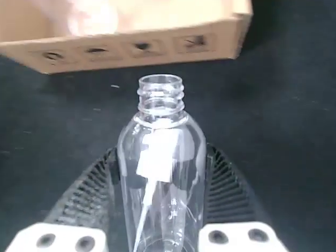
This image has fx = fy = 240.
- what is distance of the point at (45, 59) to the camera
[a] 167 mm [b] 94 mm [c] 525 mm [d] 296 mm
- [a]
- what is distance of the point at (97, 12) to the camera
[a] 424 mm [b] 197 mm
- [b]
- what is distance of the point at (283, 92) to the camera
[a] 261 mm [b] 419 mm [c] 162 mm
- [c]
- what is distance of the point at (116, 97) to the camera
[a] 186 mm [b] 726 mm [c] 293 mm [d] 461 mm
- [a]
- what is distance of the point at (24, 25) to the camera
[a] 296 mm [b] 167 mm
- [b]
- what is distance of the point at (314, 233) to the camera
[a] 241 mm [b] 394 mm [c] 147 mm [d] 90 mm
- [c]
